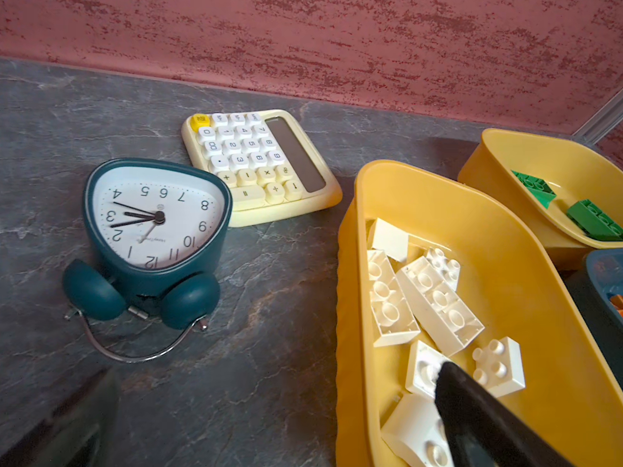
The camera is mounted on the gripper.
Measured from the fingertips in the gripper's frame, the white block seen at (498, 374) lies 15.0 cm to the right, 10.9 cm down and 8.0 cm forward.
